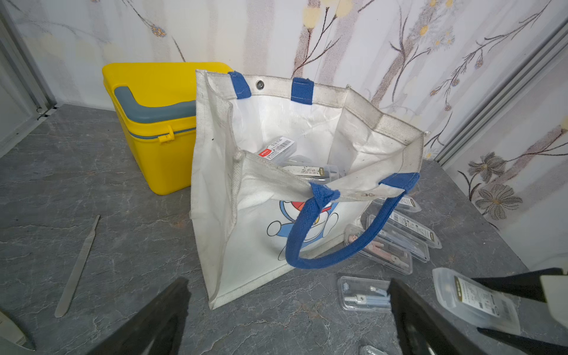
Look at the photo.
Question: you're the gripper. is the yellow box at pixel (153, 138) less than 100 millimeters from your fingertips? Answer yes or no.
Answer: No

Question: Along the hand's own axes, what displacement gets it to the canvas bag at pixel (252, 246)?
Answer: 47 millimeters to the left, 104 millimeters down, 127 millimeters forward

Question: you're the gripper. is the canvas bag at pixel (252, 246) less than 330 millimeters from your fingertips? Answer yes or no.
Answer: Yes

